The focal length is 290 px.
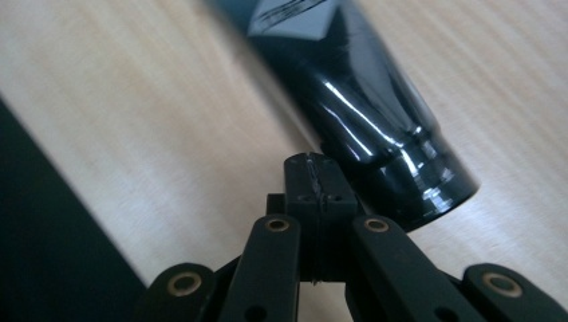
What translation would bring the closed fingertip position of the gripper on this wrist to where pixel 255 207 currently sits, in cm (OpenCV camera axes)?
(-2.1, 1.4, 1.8)

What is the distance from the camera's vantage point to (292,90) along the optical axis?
0.362 ft

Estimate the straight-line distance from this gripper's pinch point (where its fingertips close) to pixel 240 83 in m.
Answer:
0.056

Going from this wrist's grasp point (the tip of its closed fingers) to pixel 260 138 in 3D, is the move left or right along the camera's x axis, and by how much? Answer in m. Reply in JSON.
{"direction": "left", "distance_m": 0.019}

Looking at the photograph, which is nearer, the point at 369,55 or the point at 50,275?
the point at 369,55

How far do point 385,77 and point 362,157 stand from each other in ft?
0.089

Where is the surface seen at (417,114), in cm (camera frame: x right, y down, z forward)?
(4.1, -1.4, 8.9)

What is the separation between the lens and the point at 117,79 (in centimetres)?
14.1

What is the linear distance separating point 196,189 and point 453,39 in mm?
132

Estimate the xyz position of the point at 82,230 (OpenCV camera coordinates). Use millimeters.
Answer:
(-95, 33, 136)

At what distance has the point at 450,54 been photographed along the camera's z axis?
126 millimetres

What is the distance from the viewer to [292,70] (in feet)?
0.355

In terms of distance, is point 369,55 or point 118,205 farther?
point 118,205

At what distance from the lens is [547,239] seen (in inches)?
4.64

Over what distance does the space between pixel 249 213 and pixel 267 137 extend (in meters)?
0.035

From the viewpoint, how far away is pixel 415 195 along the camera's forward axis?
93 millimetres

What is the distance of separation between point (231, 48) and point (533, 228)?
0.497 feet

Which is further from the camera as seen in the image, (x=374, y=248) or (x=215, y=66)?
(x=215, y=66)

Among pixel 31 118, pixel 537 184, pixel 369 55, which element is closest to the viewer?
pixel 369 55

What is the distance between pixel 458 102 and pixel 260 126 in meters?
0.087

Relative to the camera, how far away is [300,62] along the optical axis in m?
0.106

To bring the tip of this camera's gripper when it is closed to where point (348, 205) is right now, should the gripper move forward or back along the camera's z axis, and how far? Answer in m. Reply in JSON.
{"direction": "back", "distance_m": 0.039}

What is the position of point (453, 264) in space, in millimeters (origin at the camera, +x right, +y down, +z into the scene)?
(71, 43, 121)

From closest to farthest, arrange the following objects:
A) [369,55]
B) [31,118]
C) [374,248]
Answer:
[374,248] < [369,55] < [31,118]

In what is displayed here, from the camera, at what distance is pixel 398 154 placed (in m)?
0.098

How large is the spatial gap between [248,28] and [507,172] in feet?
0.398

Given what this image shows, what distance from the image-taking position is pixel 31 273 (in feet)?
0.451
